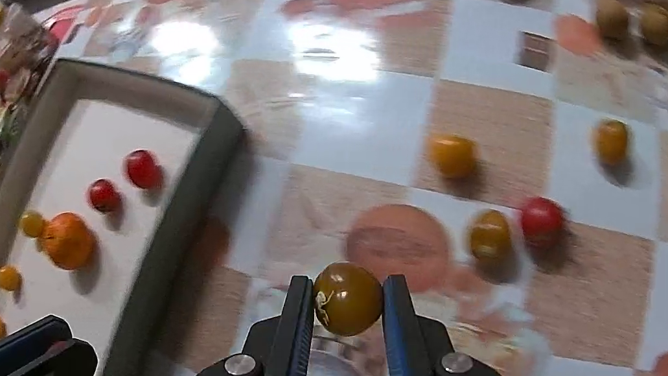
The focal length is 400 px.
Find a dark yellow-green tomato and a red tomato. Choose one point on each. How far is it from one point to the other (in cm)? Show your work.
Dark yellow-green tomato: at (349, 297), depth ≈ 11.5 cm
Red tomato: at (540, 215), depth ≈ 15.7 cm
Difference in the image plane ≈ 8.5 cm
Depth difference = 15.7 - 11.5 = 4.2 cm
Total distance = sqrt(difference in the image plane^2 + depth difference^2) = sqrt(8.5^2 + 4.2^2) = 9.5 cm
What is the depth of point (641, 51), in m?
0.181
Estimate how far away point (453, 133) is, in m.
0.197
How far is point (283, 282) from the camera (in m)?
0.195
